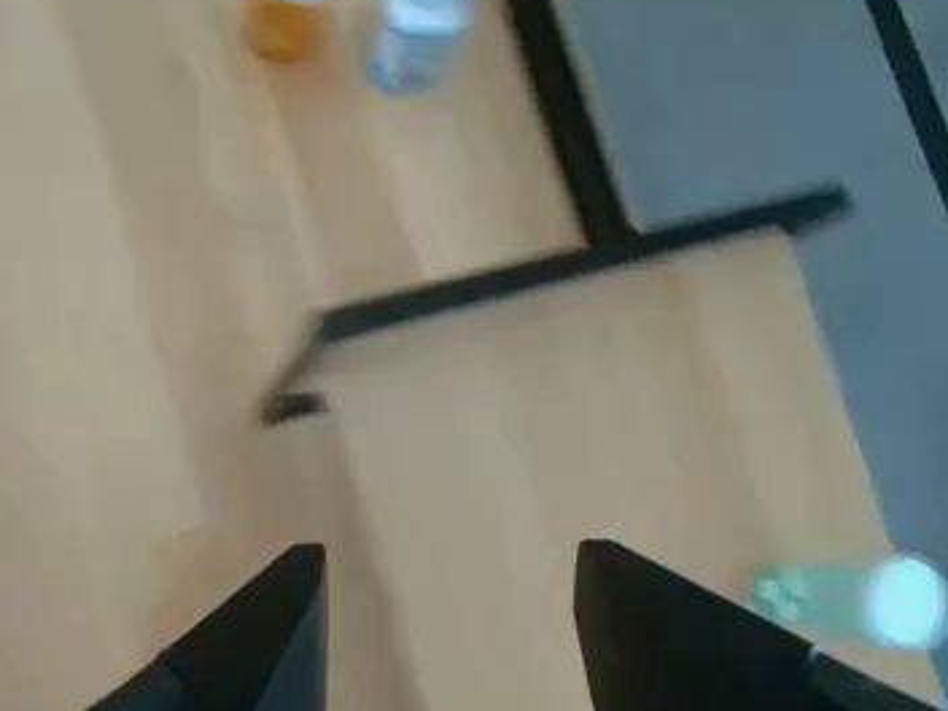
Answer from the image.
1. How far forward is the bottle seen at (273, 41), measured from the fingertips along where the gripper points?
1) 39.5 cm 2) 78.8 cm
1)
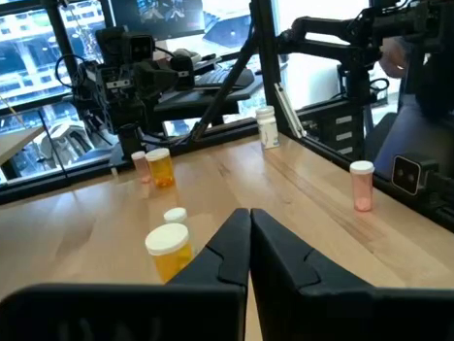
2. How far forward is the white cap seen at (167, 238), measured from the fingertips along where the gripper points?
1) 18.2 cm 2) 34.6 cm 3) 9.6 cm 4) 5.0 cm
1)
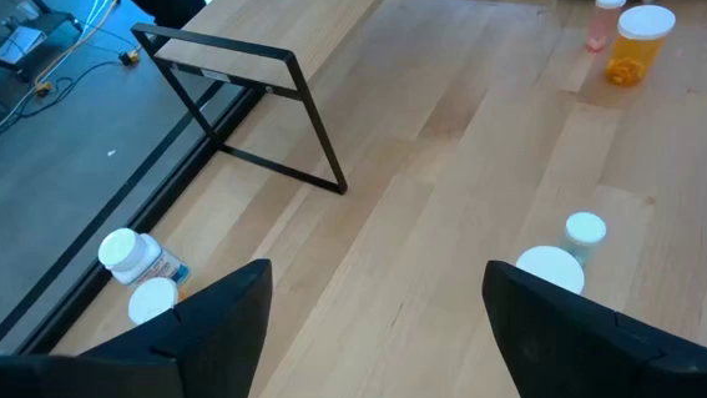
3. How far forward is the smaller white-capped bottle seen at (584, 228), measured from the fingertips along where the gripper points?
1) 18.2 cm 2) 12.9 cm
1)
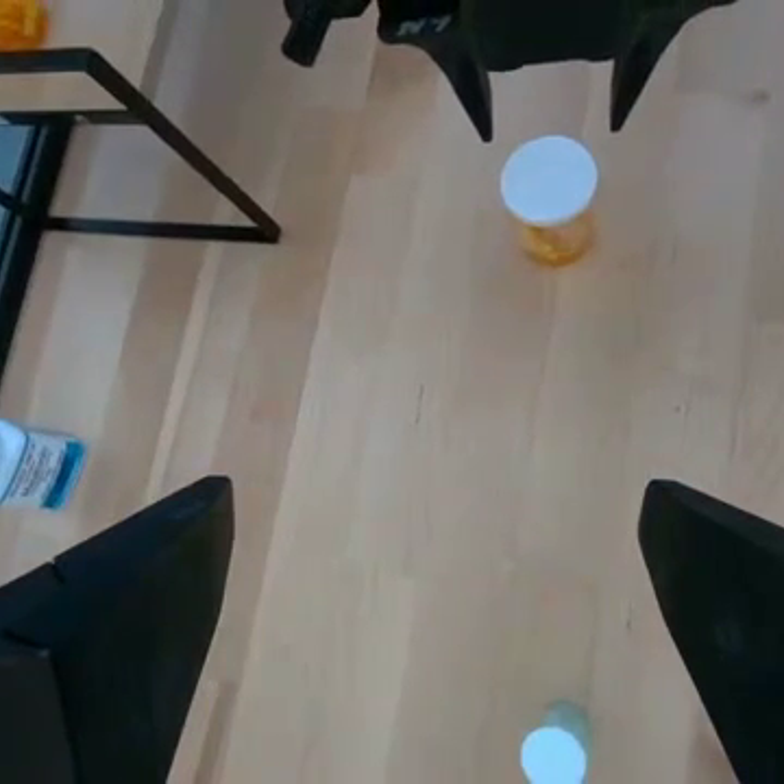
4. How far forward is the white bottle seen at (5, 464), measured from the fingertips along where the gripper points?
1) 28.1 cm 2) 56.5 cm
1)
